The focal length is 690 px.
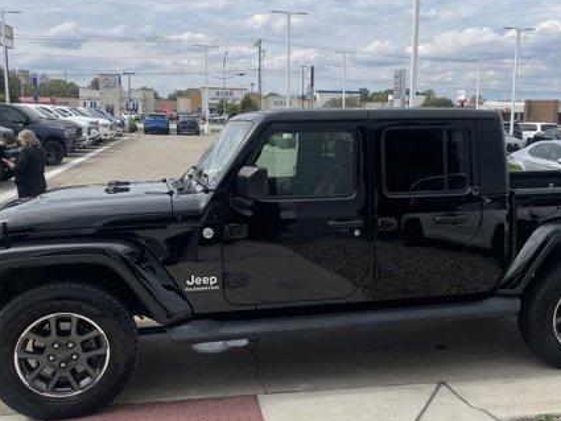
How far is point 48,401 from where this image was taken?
13.4 ft

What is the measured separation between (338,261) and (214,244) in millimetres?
781

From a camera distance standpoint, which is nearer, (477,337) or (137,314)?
(137,314)

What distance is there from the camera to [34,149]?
376 inches

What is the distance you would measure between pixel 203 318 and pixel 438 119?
6.52ft

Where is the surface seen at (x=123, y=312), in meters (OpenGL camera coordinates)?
(-0.92, -0.60, -4.11)

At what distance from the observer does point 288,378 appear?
472 centimetres

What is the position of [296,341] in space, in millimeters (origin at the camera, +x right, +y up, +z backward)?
(127, -1039, -5469)

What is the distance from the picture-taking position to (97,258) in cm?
400

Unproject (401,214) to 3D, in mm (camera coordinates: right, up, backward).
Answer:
(779, -25, -4370)

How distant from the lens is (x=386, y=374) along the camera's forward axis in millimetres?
4757

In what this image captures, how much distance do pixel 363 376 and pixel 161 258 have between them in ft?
5.37

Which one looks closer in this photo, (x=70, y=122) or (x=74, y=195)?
(x=74, y=195)

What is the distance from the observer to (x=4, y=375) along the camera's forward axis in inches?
159

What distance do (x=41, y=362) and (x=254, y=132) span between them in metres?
1.84

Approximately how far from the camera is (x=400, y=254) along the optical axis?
4.39 m

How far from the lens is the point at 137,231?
4126 mm

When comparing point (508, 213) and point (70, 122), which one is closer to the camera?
point (508, 213)

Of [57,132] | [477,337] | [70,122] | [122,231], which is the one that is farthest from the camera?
[70,122]

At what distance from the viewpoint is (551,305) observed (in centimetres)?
459

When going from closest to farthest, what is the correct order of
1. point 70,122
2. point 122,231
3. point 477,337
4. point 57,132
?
point 122,231
point 477,337
point 57,132
point 70,122

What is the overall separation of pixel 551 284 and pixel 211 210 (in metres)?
2.35

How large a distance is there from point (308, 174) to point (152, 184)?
1.44 meters
